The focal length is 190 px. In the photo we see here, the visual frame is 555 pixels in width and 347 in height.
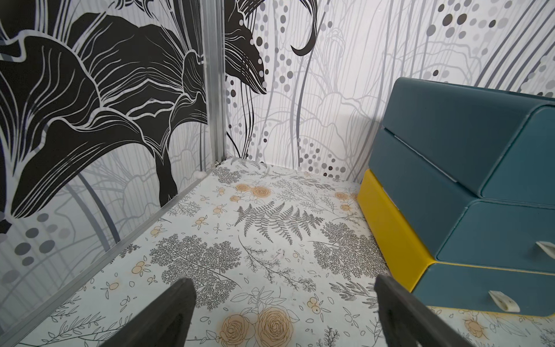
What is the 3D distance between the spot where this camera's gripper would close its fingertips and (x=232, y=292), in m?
0.163

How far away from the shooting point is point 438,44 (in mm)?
377

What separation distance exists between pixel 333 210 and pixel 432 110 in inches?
8.43

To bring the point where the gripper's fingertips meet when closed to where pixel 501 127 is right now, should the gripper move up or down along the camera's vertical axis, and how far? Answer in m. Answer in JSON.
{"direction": "up", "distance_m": 0.086}

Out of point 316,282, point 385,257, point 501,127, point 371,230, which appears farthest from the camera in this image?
point 371,230

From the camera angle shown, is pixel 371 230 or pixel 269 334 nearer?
pixel 269 334

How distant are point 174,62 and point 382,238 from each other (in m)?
0.456

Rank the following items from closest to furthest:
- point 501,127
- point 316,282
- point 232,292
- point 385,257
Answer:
point 501,127, point 232,292, point 316,282, point 385,257

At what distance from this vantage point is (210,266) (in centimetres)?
24.9

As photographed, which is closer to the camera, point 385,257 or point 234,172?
point 385,257

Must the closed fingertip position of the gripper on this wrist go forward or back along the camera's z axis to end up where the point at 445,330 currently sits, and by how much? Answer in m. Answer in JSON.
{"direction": "back", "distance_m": 0.035}

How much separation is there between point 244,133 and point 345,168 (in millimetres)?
281

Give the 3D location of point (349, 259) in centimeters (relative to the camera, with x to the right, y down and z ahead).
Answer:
(10.1, 11.7, 28.7)

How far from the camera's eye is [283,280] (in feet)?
0.806

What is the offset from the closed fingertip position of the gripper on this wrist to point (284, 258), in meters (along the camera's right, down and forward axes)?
(0.004, 0.060, 0.177)

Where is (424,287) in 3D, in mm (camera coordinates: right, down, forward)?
(162, 119, 219)

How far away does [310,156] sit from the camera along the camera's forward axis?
1.677ft

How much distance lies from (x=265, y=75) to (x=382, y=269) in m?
0.431

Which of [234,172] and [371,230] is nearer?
[371,230]

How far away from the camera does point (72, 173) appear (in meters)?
0.240

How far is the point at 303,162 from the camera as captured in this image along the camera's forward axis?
1.707ft

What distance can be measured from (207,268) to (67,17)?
302 millimetres

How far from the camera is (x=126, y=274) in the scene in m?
0.228

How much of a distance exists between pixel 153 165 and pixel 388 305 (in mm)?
398

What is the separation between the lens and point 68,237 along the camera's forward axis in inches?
9.86

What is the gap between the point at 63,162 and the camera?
0.229 metres

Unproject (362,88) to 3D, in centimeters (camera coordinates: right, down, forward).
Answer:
(18.0, -18.0, 43.1)
